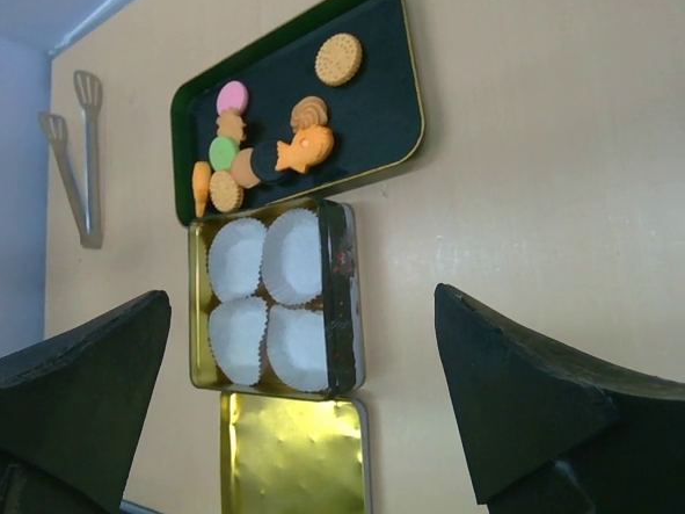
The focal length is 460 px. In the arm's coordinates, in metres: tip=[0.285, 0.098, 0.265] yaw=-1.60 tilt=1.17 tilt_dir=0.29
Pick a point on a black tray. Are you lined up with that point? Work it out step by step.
Black tray: at (378, 96)
Where the gripper would land if it went straight down: (504, 311)
Gap right in the image ~ -0.089 m
Gap up in the image ~ 0.193 m
Image right, in the arm's axes = (cos(yaw), sin(yaw)) = (cos(-1.60), sin(-1.60)) = (-0.029, -1.000)
Image up, in the arm's axes = (-sin(yaw), cos(yaw)) = (1.000, -0.029)
Move = gap right * image right + gap up * image up = -0.089 * (-0.029, -1.000) + 0.193 * (1.000, -0.029) = (0.196, 0.083) m
Target = tip + move = (0.285, 0.098) + (0.196, 0.083) = (0.481, 0.181) m
Length of the move = sqrt(0.196**2 + 0.083**2) = 0.213 m
Lined up (within 0.02 m)? 0.213 >= 0.02, so no
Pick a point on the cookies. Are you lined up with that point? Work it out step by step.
Cookies: at (304, 149)
Where the gripper would land if it went straight down: (504, 311)
Gap right in the image ~ -0.158 m
Gap up in the image ~ 0.153 m
Image right, in the arm's axes = (cos(yaw), sin(yaw)) = (cos(-1.60), sin(-1.60)) = (-0.029, -1.000)
Image up, in the arm's axes = (-sin(yaw), cos(yaw)) = (1.000, -0.029)
Move = gap right * image right + gap up * image up = -0.158 * (-0.029, -1.000) + 0.153 * (1.000, -0.029) = (0.158, 0.154) m
Target = tip + move = (0.285, 0.098) + (0.158, 0.154) = (0.443, 0.252) m
Length of the move = sqrt(0.158**2 + 0.154**2) = 0.221 m
Lined up (within 0.02 m)? 0.221 >= 0.02, so no
